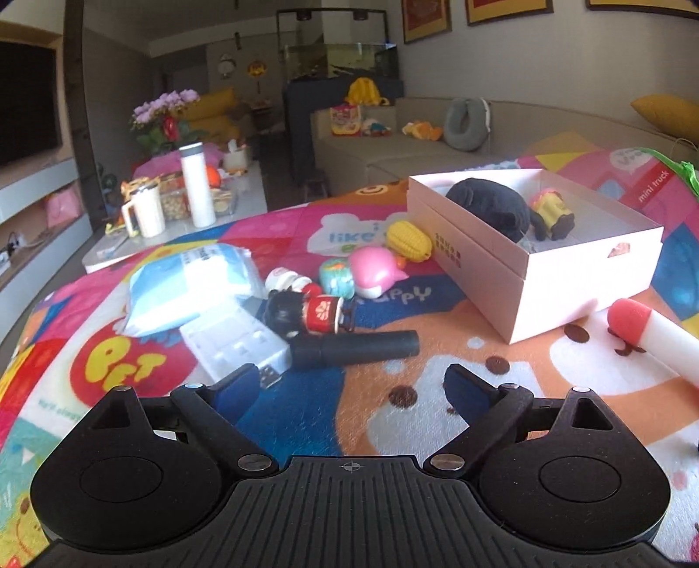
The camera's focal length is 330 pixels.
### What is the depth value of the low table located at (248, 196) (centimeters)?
Roughly 102.6 cm.

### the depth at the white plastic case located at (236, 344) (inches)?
Roughly 7.7 in.

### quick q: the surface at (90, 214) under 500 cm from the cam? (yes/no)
Yes.

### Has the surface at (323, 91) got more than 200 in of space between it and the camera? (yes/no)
No.

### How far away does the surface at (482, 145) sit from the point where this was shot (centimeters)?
Roughly 139.6 cm.

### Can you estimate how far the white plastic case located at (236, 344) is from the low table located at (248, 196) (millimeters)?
Roughly 936 mm.

